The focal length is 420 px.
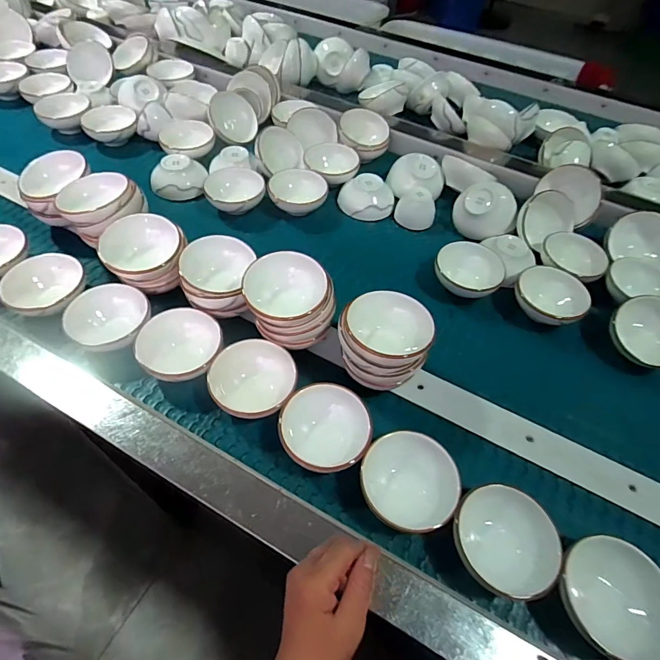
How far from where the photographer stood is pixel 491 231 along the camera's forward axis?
76.2cm

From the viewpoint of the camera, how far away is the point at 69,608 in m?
1.154

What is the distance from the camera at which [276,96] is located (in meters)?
0.943

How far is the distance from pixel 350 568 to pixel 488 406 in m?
0.317

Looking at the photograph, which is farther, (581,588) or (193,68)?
(193,68)

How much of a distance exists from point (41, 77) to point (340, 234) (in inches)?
31.99

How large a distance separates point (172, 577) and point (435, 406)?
1048 millimetres

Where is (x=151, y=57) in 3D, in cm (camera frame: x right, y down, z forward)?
(-43.0, -65.8, 102.4)

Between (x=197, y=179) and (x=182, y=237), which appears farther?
(x=197, y=179)

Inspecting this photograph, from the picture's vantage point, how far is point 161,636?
3.736 ft

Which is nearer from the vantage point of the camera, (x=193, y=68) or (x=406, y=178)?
(x=406, y=178)

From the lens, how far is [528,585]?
44.1cm

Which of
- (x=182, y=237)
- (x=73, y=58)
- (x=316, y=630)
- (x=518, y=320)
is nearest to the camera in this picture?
(x=316, y=630)

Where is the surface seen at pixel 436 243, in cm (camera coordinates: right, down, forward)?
(19.4, -15.8, 77.5)

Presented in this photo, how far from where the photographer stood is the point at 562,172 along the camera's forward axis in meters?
0.773

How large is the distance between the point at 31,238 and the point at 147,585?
99.4 centimetres

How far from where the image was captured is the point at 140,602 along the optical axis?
3.827 feet

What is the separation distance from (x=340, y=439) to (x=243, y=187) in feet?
1.664

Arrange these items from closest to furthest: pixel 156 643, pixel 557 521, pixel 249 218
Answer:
pixel 557 521, pixel 249 218, pixel 156 643

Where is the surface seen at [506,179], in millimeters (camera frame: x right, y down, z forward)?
(340, -289, 815)

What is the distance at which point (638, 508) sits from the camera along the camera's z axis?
53.4 centimetres

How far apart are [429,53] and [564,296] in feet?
2.836

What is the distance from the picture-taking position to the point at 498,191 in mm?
773
